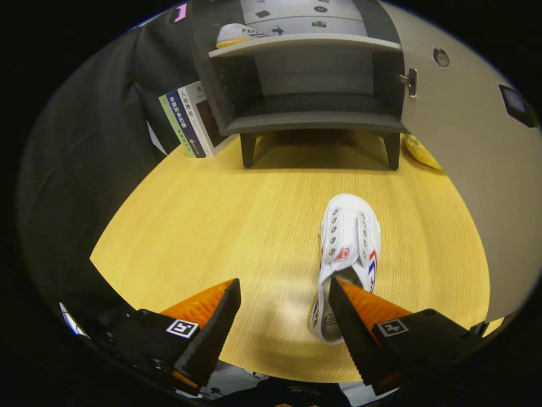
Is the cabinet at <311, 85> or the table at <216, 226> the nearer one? table
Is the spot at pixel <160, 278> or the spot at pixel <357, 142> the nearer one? spot at pixel <160, 278>
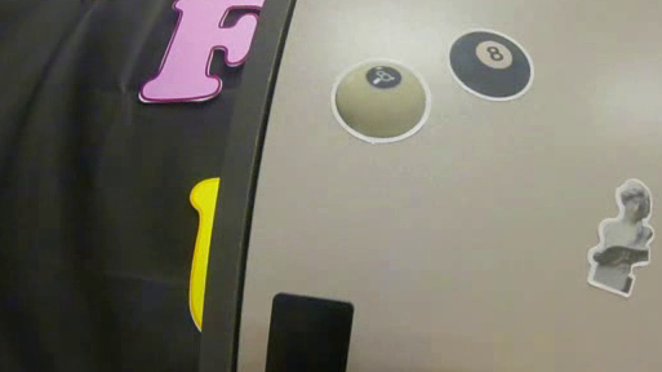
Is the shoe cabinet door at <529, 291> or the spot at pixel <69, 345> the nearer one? shoe cabinet door at <529, 291>
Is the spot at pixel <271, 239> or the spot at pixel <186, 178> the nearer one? spot at pixel <271, 239>
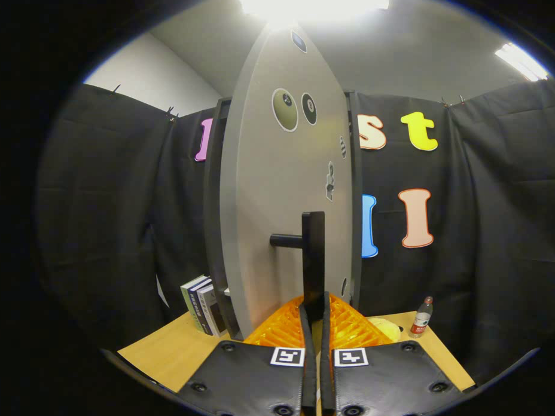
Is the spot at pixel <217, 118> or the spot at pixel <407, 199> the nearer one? spot at pixel <217, 118>
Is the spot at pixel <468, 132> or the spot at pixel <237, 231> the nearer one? spot at pixel <237, 231>
